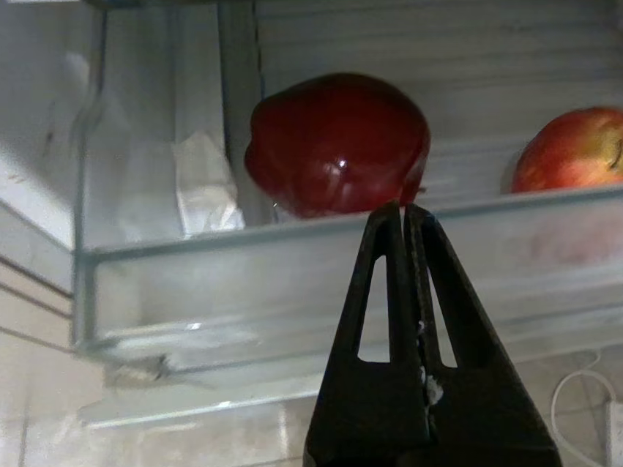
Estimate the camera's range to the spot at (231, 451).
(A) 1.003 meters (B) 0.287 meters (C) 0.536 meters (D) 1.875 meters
(A)
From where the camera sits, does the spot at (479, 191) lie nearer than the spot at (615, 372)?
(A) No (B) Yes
(B)
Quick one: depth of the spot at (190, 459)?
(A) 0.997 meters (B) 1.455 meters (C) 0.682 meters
(A)
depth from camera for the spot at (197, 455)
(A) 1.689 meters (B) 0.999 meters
(B)
